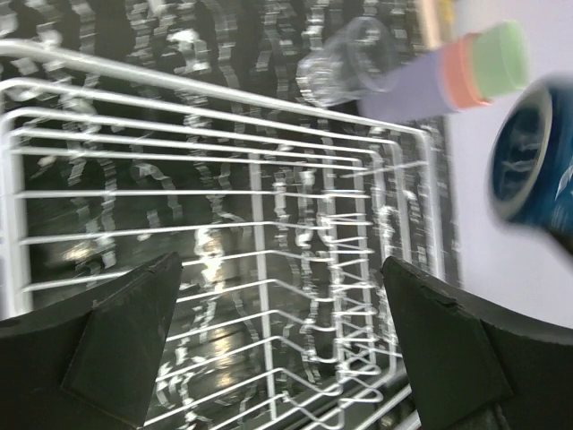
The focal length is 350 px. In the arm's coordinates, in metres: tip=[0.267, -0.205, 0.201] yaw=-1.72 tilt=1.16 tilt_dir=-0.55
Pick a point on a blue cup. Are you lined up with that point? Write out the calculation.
Blue cup: at (532, 160)
Where the gripper would land if lowered vertically: (132, 263)
Offset right in the image: about 0.106 m
Offset up in the image: about 0.052 m
Image right, in the arm's axes = (cos(yaw), sin(yaw)) = (cos(-1.72), sin(-1.72)) = (-0.149, -0.989)
Image up, in the arm's axes = (-sin(yaw), cos(yaw)) = (0.989, -0.149)
Move = offset right * image right + offset up * image up = 0.106 * (-0.149, -0.989) + 0.052 * (0.989, -0.149) = (0.036, -0.113) m
Target = tip + move = (0.267, -0.205) + (0.036, -0.113) = (0.303, -0.318) m
Length of the move = sqrt(0.036^2 + (-0.113)^2) = 0.119 m
Lined up (within 0.02 m)? 0.119 >= 0.02, so no
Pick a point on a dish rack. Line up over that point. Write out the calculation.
Dish rack: at (311, 202)
Where the gripper would land if lowered vertically: (132, 263)
Offset right in the image: about 0.208 m
Offset up in the image: about 0.078 m
Image right, in the arm's axes = (cos(yaw), sin(yaw)) = (cos(-1.72), sin(-1.72)) = (-0.149, -0.989)
Image up, in the arm's axes = (-sin(yaw), cos(yaw)) = (0.989, -0.149)
Move = offset right * image right + offset up * image up = 0.208 * (-0.149, -0.989) + 0.078 * (0.989, -0.149) = (0.046, -0.217) m
Target = tip + move = (0.267, -0.205) + (0.046, -0.217) = (0.313, -0.422) m
Length of the move = sqrt(0.046^2 + (-0.217)^2) = 0.222 m
Lined up before the move (within 0.02 m)? 0.222 >= 0.02, so no
